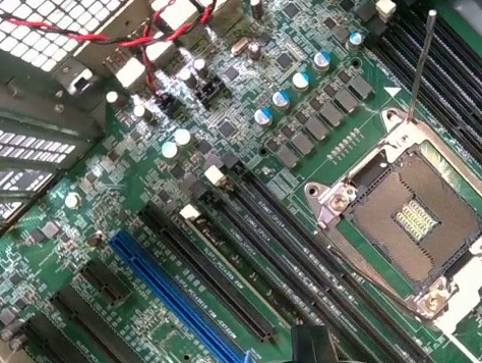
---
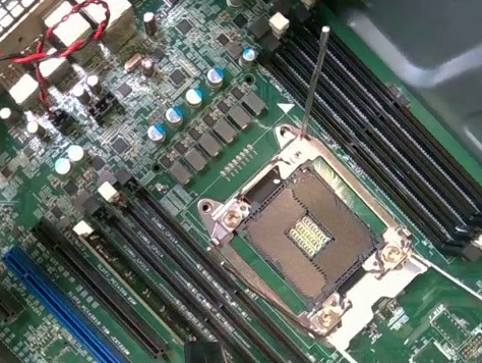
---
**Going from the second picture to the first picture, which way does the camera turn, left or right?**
left

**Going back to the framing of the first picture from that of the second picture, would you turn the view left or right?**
left

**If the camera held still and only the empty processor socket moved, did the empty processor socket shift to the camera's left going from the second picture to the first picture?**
no

